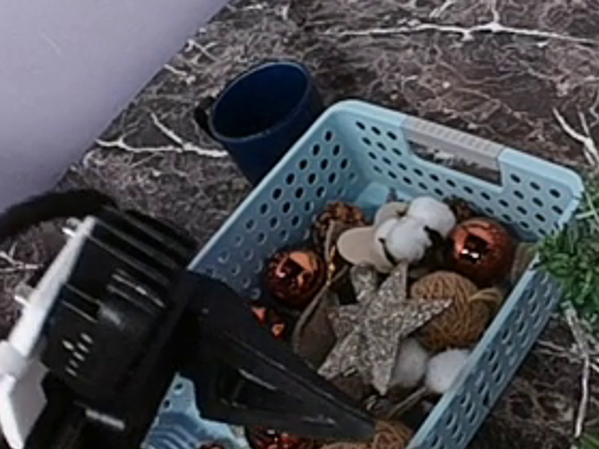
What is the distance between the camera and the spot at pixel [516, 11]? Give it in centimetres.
65.8
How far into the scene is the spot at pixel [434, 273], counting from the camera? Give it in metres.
0.458
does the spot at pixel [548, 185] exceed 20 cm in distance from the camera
yes
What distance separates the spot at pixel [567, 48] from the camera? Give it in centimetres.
60.2
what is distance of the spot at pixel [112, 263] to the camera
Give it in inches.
6.6
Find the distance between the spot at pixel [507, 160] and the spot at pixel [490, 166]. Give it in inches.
0.7
